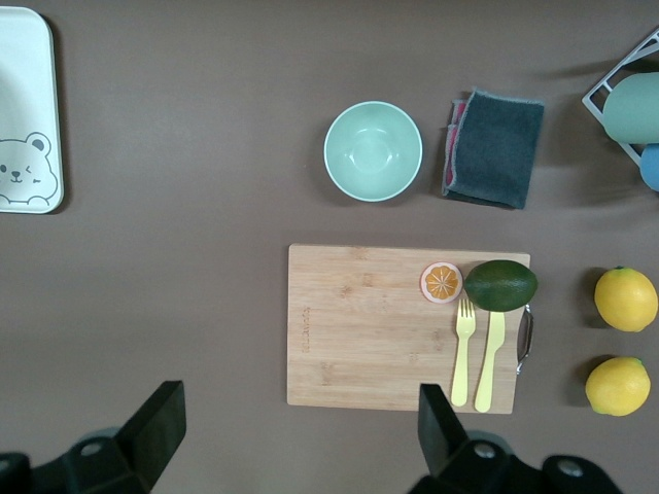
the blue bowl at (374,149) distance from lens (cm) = 52
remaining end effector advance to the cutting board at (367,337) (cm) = 39
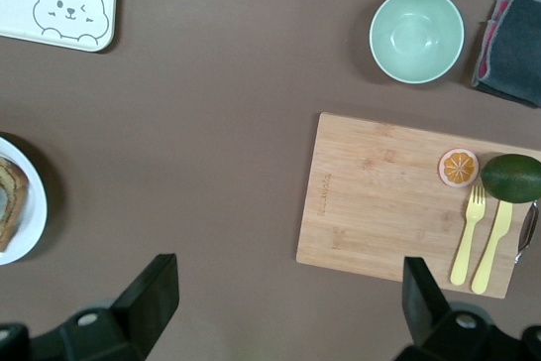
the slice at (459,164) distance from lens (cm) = 55
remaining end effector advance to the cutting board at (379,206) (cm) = 40
